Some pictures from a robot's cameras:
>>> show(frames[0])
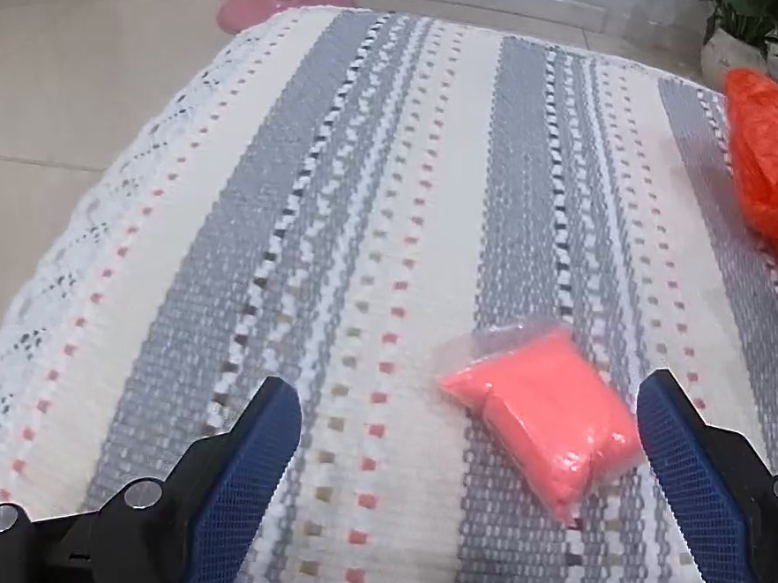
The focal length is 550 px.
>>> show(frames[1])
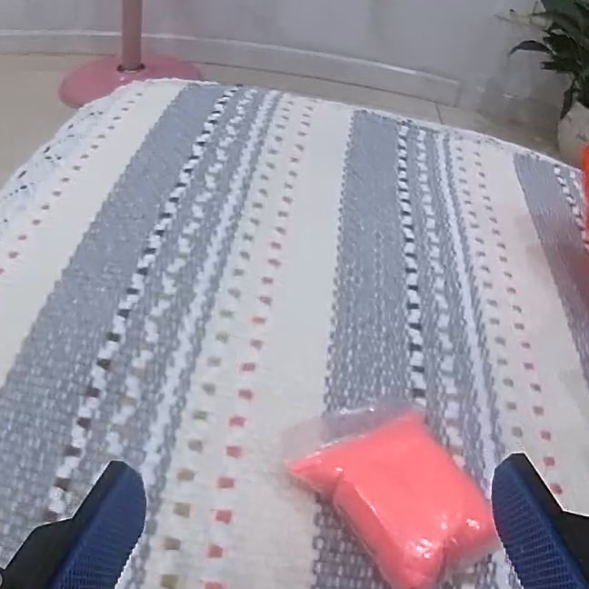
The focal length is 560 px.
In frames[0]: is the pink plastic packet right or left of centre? right
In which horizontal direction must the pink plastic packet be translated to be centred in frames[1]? left
